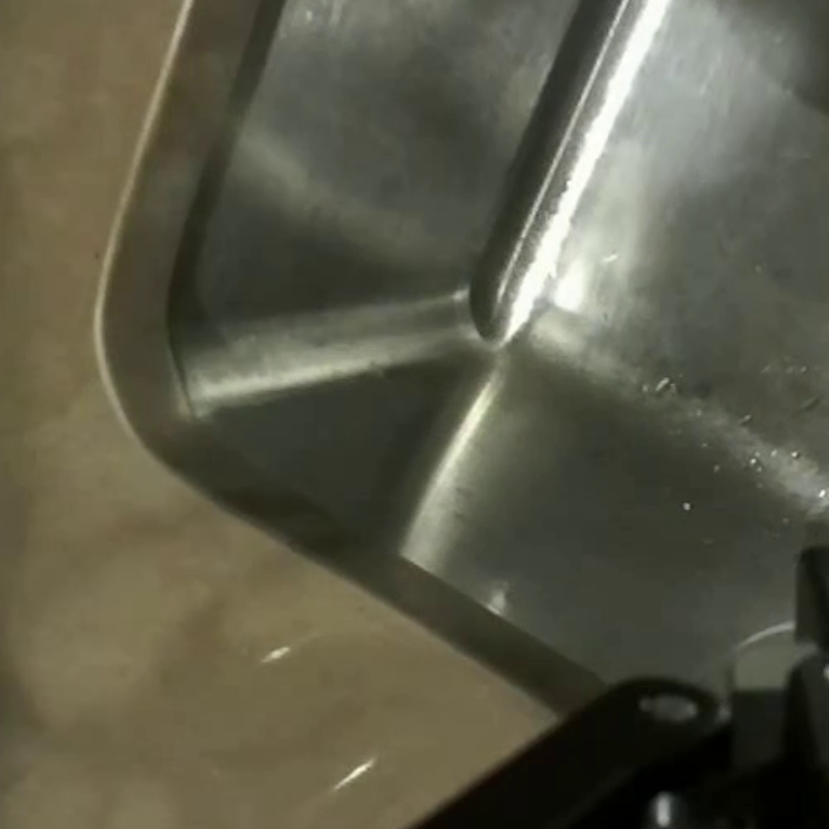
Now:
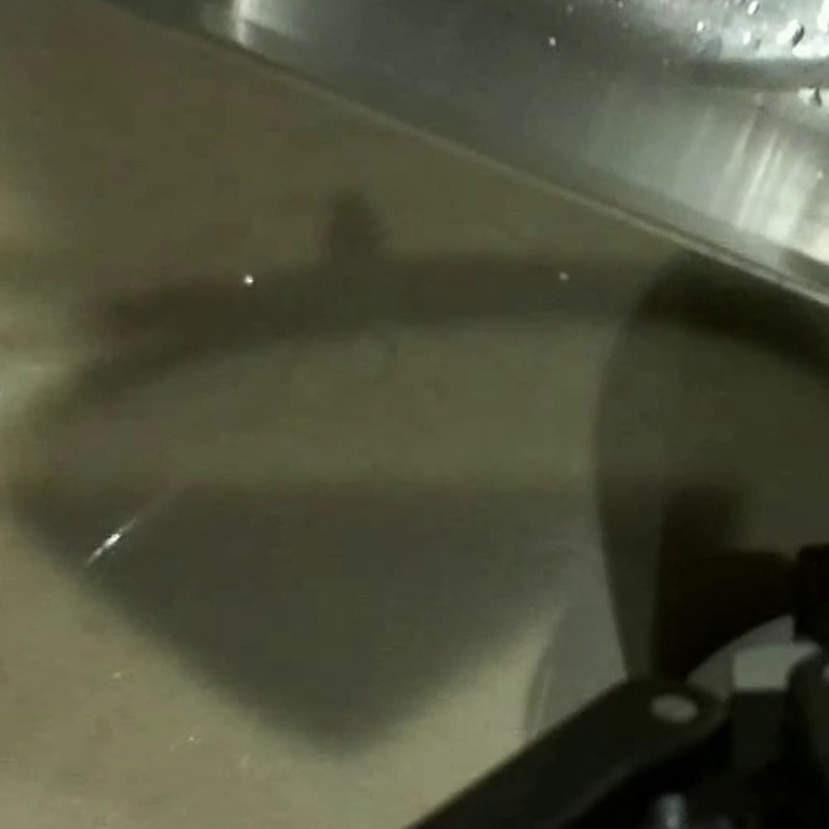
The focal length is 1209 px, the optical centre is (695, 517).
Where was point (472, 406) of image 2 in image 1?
out of view
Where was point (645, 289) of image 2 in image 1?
hidden
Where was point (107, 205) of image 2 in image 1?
[282, 678]
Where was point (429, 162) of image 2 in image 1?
[494, 692]
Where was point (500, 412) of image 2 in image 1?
out of view
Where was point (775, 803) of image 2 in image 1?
on the gripper
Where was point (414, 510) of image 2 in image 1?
out of view
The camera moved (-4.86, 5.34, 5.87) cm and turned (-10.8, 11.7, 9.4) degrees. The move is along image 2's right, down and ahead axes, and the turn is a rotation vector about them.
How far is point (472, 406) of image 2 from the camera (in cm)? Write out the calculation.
Same point in image 1: out of view, so can't triangulate
Estimated depth ≈ 19.5 cm
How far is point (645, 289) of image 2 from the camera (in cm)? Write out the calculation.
Same point in image 1: hidden, so can't triangulate
Estimated depth ≈ 18.7 cm
